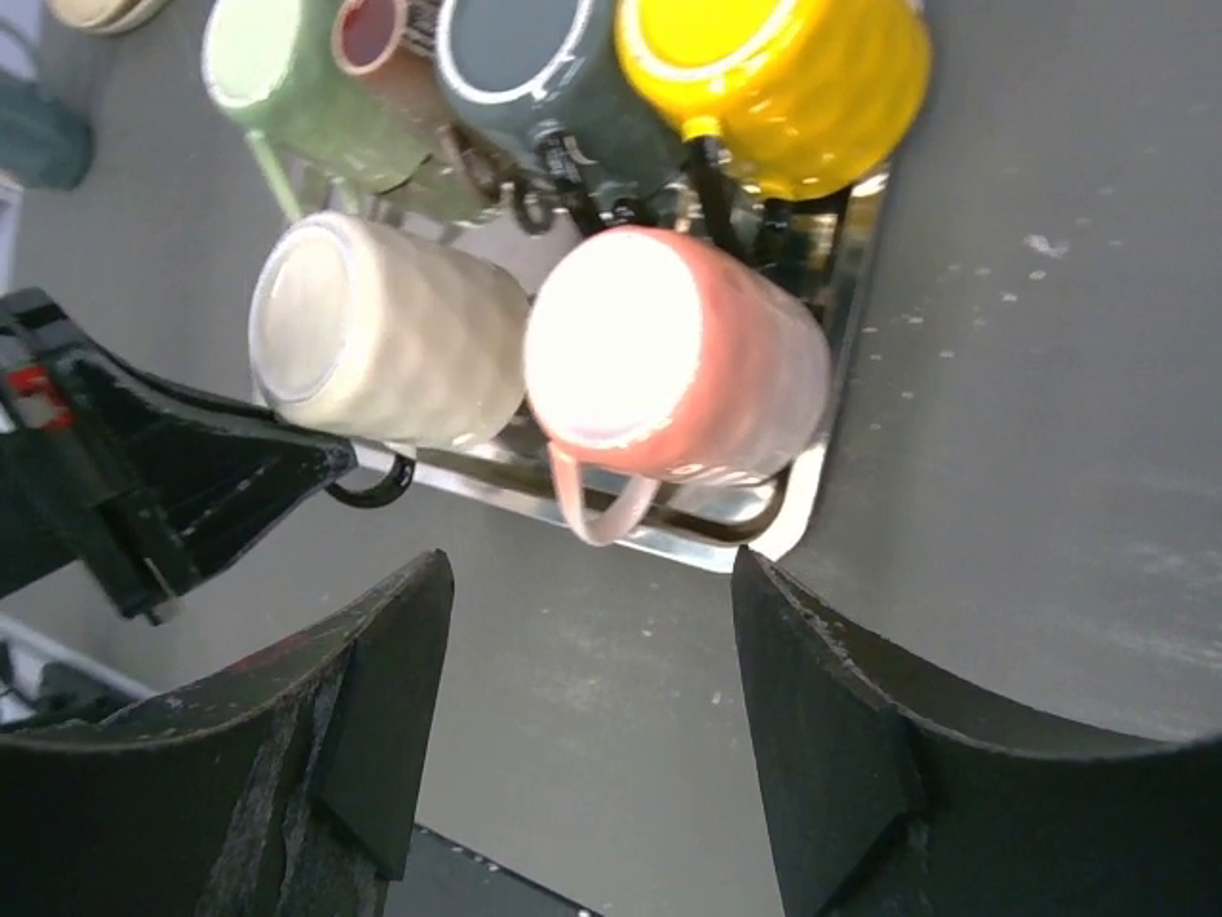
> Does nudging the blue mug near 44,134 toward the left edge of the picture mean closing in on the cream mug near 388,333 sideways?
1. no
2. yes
1.
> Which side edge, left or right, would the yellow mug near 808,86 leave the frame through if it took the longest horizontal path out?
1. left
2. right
1.
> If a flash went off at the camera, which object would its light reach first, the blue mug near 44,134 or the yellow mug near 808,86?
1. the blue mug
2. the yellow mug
2.
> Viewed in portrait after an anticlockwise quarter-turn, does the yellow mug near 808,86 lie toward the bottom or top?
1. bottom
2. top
2.
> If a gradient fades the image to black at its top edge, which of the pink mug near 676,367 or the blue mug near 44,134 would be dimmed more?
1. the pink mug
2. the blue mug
2.
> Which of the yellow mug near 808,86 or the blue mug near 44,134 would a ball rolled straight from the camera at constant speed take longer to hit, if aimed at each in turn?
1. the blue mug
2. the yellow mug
1.
